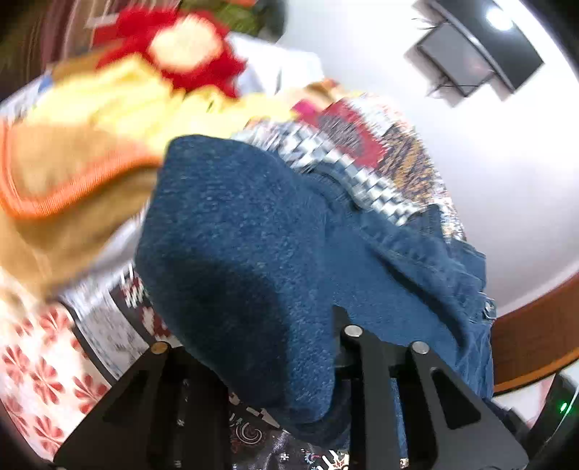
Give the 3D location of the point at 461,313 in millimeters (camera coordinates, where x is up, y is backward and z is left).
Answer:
(-82, -164, -174)

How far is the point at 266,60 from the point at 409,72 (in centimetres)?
94.2

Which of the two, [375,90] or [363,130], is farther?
[375,90]

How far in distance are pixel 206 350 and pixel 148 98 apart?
200 mm

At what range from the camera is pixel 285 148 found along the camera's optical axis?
0.763 feet

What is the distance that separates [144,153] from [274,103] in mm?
257

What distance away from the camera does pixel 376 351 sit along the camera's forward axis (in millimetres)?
65

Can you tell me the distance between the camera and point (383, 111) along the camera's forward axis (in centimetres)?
51.9

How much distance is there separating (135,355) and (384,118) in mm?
652

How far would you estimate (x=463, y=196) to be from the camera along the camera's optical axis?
1.15m

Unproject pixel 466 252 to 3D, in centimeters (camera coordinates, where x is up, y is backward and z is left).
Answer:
(-3.0, -25.7, -26.8)

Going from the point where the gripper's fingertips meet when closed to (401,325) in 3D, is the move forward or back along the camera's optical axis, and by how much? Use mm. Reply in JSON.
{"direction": "forward", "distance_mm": 29}

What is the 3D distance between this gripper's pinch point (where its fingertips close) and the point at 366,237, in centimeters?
10.5

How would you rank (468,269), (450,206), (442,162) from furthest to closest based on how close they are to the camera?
(442,162) → (450,206) → (468,269)

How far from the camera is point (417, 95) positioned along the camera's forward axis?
96.1cm

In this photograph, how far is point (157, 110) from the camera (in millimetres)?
145

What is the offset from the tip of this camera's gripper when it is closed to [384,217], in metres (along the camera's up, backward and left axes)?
(0.051, -0.084, -0.097)

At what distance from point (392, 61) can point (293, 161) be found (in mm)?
1282

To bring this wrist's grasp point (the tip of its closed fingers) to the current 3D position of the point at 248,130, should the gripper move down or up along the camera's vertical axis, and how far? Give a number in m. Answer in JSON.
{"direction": "up", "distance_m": 0.139}

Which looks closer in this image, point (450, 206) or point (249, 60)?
point (249, 60)

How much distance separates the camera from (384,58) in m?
0.91

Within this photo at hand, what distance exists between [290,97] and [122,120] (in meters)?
0.33

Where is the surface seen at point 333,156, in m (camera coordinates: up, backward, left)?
(0.098, -0.269, -0.055)

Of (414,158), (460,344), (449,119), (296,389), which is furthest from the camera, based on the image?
(449,119)

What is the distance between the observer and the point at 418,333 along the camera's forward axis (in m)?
0.16

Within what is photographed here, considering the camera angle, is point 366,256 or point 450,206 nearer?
point 366,256

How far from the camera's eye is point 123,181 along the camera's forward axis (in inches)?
3.96
